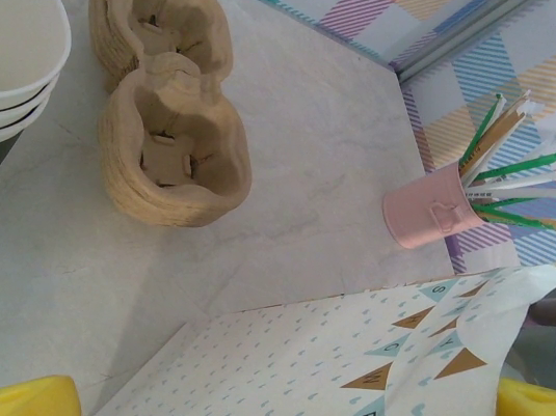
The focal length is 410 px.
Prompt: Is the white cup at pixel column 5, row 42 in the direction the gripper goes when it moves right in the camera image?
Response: no

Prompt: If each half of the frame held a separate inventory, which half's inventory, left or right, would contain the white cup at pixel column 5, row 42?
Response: left

